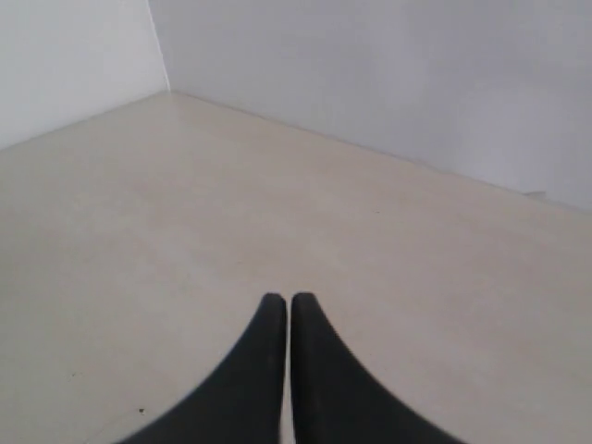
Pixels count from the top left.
1. What's the camera-distance offset of the spot at pixel (468,333) beyond the spot at pixel (331,345), in cm? No need to be exact.
Roughly 33 centimetres.
2. Give the depth of the spot at pixel (171,305) relative to the camera. (Unit: cm) No need to be exact.
Roughly 47 centimetres.
3. The spot at pixel (585,308) or the spot at pixel (561,79): which one is nearer the camera?
The spot at pixel (585,308).
4. What's the depth of the spot at pixel (26,340) in this frame, in cm? No need to be exact.
Roughly 44 centimetres.
5. Kindly provide the distance between the spot at pixel (585,308) and the spot at pixel (331,345). (Unit: cm) No need to be exact.
Roughly 44 centimetres.
